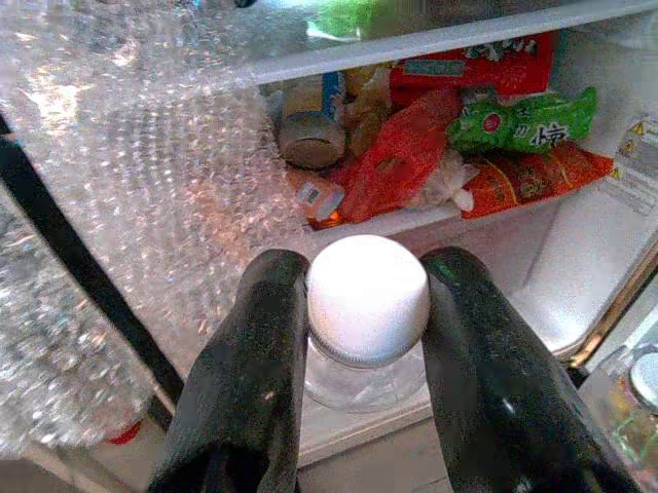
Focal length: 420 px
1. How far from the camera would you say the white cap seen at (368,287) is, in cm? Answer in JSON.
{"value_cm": 8.7}
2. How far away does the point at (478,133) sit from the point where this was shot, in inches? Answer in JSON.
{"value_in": 19.2}
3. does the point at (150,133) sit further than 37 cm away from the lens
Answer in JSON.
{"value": false}
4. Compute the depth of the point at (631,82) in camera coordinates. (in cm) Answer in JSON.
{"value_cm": 49.1}
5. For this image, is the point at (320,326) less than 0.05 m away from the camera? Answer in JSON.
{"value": false}
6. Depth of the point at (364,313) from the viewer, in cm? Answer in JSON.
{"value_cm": 8.5}
